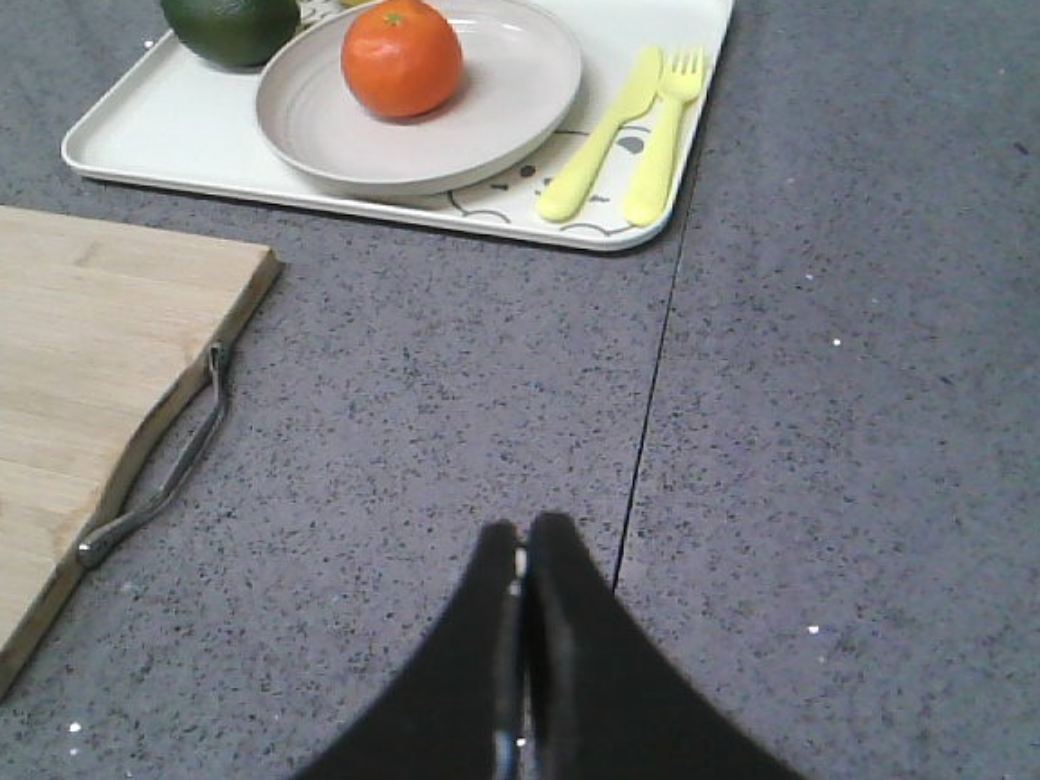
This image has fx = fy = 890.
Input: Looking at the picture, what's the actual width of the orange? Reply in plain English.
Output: About 0.069 meters across.
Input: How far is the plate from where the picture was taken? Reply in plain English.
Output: It's 0.582 meters away.
